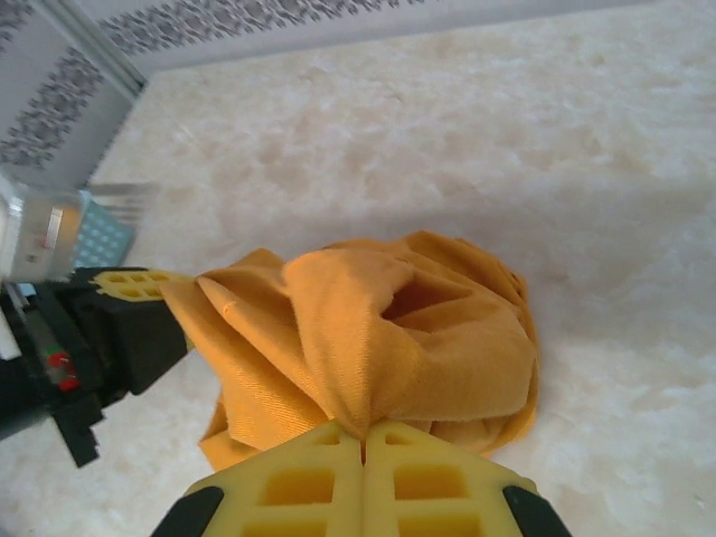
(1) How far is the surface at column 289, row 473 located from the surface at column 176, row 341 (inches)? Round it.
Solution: They're about 8 in apart.
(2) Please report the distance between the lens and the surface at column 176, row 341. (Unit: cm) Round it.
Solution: It's about 24 cm away.
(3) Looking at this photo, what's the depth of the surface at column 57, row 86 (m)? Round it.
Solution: Depth: 0.73 m.
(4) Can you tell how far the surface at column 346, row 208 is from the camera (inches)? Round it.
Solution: Around 20 in.
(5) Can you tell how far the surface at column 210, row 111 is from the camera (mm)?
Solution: It's roughly 683 mm from the lens.
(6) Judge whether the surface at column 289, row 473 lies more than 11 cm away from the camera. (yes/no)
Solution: no
